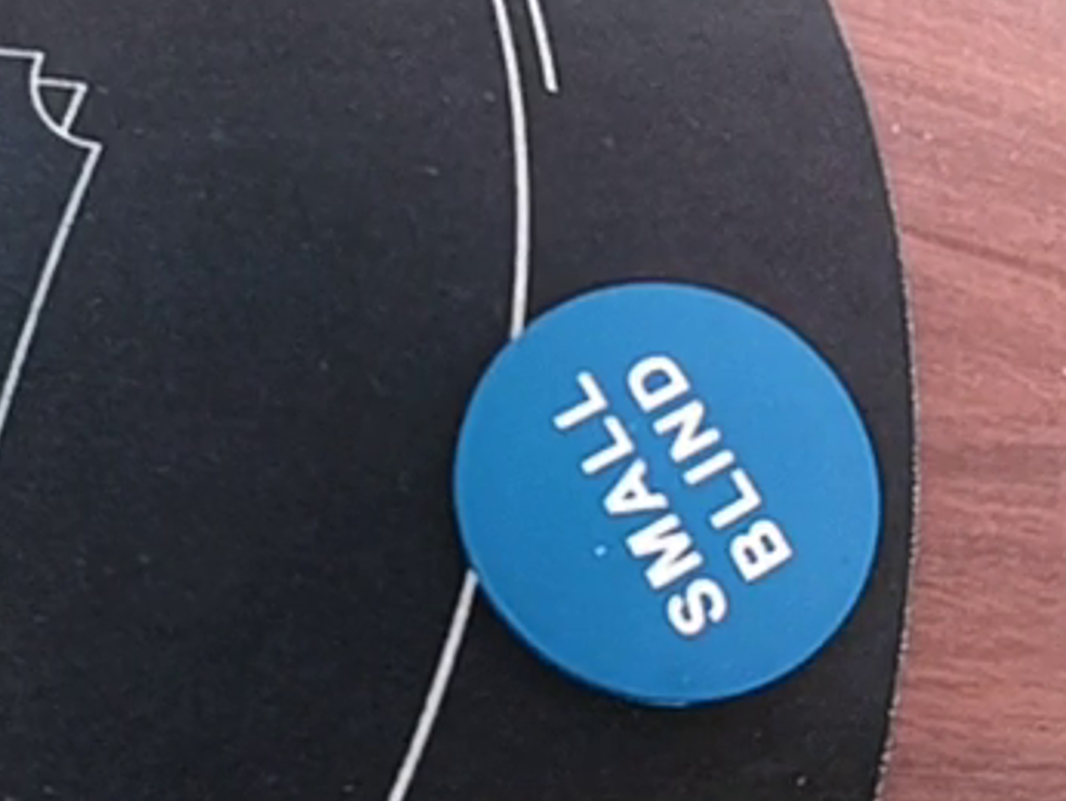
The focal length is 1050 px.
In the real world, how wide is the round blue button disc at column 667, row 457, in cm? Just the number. 4.8
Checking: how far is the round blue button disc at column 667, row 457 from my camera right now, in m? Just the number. 0.114
